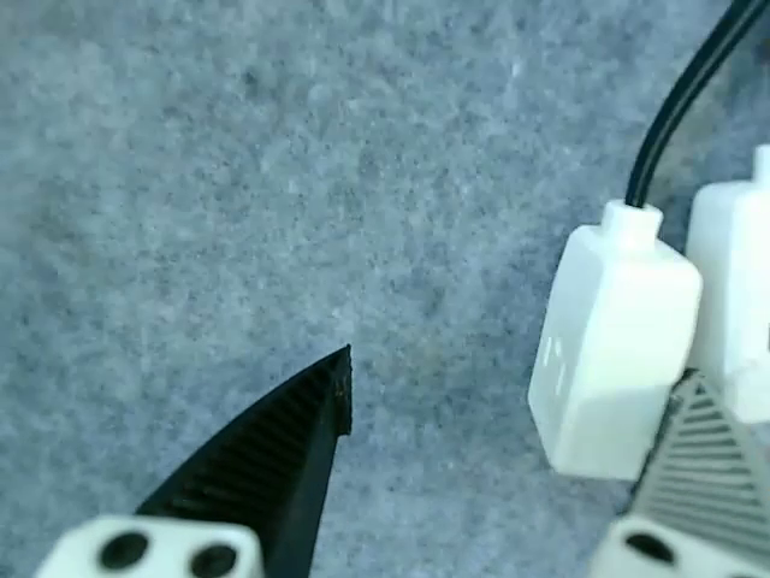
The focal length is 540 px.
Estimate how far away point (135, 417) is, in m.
0.14
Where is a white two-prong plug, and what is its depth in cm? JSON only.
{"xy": [619, 328], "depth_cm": 10.5}
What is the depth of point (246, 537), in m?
0.07
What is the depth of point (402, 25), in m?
0.10
